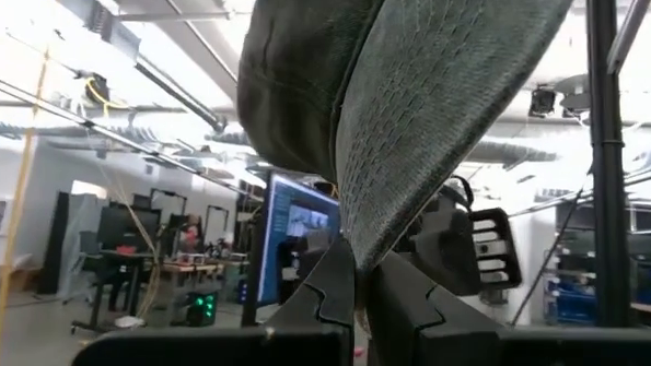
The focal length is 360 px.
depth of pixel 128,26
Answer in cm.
339.7 cm
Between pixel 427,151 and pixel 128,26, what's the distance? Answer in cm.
411.2 cm
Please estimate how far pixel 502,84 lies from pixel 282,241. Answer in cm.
114.1 cm
